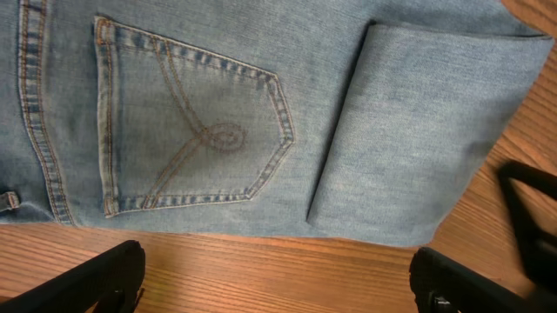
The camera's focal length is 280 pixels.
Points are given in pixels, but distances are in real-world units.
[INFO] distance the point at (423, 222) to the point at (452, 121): 0.102 m
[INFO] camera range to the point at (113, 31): 0.173 m
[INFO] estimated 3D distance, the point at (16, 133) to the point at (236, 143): 0.145 m
